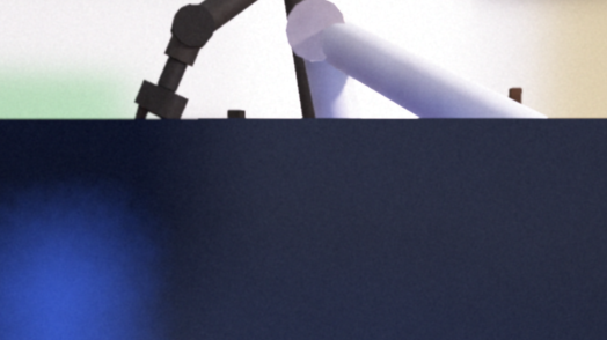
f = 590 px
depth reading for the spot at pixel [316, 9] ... 65.0 centimetres.
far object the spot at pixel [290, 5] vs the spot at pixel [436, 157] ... The spot at pixel [290, 5].
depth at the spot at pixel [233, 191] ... 33.1 centimetres.
